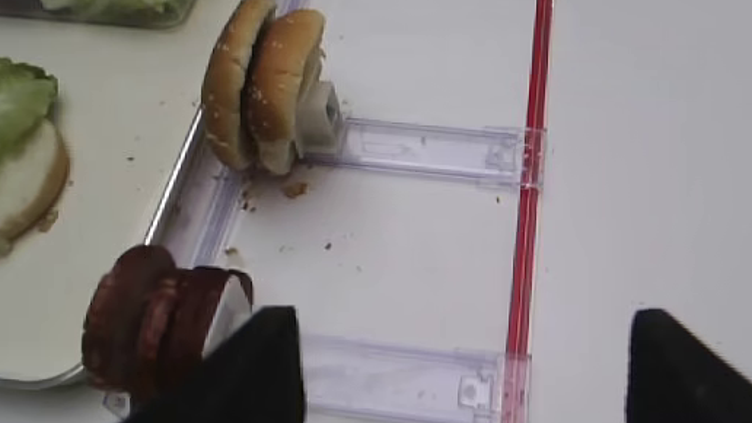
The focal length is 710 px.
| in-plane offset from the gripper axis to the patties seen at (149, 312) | 128 millimeters left, 88 millimeters down |
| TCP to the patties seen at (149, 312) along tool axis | 151 millimeters |
